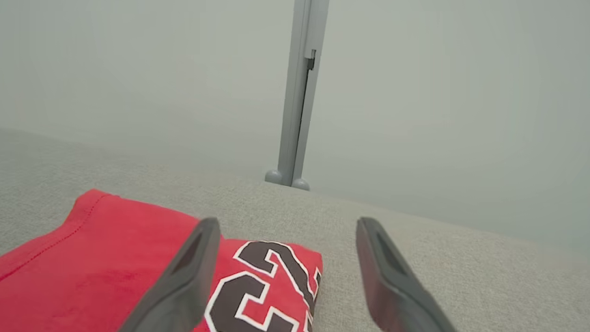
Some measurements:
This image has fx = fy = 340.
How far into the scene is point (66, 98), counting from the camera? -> 837 mm
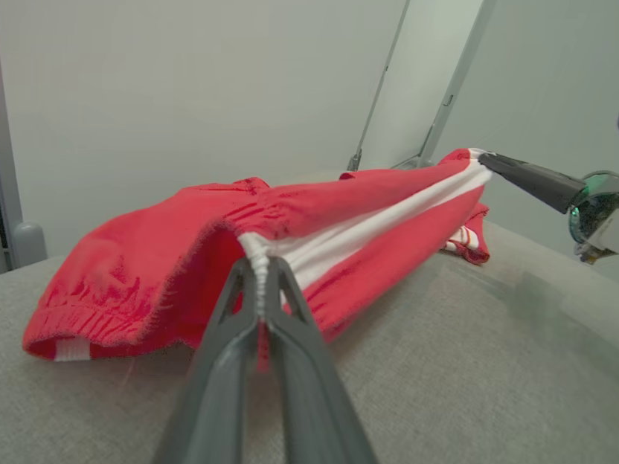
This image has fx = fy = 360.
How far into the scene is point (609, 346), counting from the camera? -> 404 mm
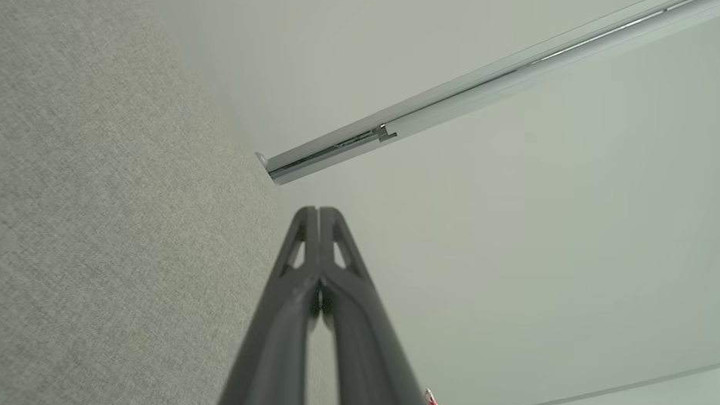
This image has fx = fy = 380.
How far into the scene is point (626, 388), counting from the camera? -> 1205 mm
